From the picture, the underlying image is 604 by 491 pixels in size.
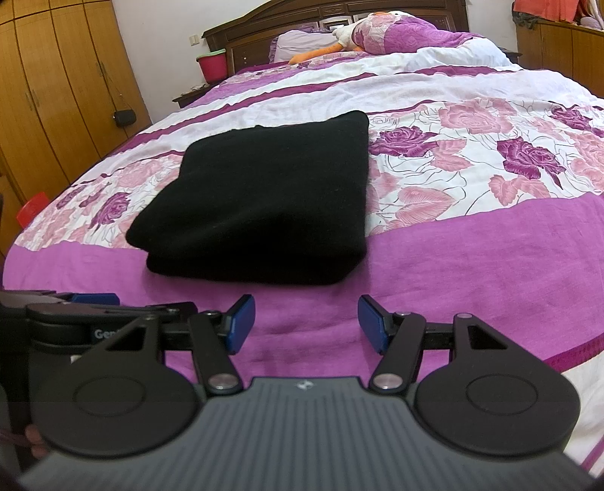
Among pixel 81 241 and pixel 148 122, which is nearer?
pixel 81 241

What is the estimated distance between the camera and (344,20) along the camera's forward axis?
1665mm

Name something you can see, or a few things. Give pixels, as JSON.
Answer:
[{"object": "wardrobe", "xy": [57, 94]}]

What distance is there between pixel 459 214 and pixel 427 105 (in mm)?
271

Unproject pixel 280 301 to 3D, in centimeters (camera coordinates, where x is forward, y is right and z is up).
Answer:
(19.7, -1.8, -4.9)

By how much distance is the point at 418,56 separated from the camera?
0.674 metres

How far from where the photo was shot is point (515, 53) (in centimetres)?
132.6

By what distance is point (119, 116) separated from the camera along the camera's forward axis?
200.6 centimetres

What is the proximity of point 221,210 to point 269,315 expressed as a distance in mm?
83

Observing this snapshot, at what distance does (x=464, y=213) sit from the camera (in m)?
0.198

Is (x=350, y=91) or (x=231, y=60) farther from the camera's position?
(x=231, y=60)

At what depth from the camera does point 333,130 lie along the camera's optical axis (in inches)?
10.71

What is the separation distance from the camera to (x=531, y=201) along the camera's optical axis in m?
0.181

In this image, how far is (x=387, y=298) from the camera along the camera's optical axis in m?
0.174

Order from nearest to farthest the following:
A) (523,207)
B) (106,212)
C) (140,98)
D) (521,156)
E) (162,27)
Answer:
(523,207), (521,156), (106,212), (162,27), (140,98)

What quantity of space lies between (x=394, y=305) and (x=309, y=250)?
65 mm

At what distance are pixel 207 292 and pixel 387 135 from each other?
282 mm

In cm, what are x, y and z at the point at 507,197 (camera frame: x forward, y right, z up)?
(19.4, 17.2, 3.1)
